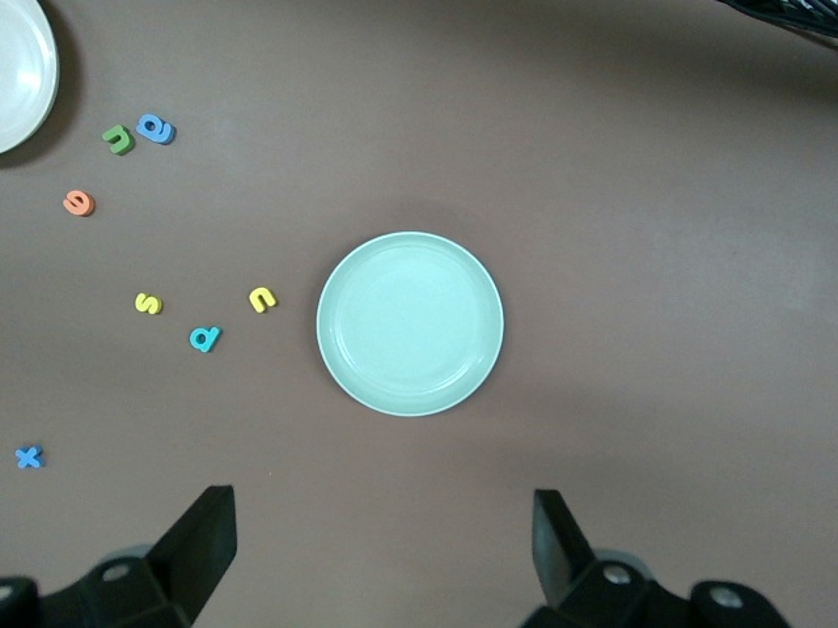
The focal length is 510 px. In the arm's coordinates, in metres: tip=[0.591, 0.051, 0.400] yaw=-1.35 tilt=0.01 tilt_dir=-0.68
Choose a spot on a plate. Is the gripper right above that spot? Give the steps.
Plate: at (409, 310)
Where the gripper would land: (405, 331)
Error right in the image ≈ 0.004 m
Error up in the image ≈ 0.023 m
Image right, in the arm's axes = (cos(yaw), sin(yaw)) = (cos(-1.35), sin(-1.35)) = (0.219, -0.976)
Image up, in the arm's axes = (-sin(yaw), cos(yaw)) = (0.976, 0.219)
Move = error right * image right + error up * image up = 0.004 * (0.219, -0.976) + 0.023 * (0.976, 0.219) = (0.023, 0.001) m
New position = tip + move = (0.591, 0.051) + (0.023, 0.001) = (0.614, 0.052) m
Distance to move = sqrt(0.023^2 + 0.001^2) = 0.023 m
Lined up (within 0.02 m)? 0.023 >= 0.02, so no
